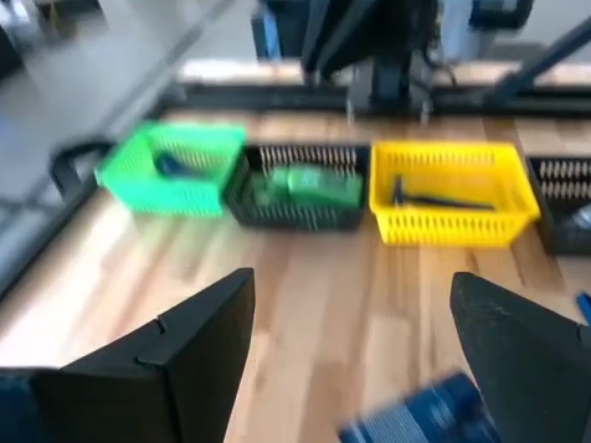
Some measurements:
Along the viewing direction, how far away is pixel (36,25)?
366.4 cm.
How far away from the viewer does pixel (70,113) sit?
263.8 cm.
What's the distance to the dark bin located at (296,201) from the camera position?
44.2 cm.
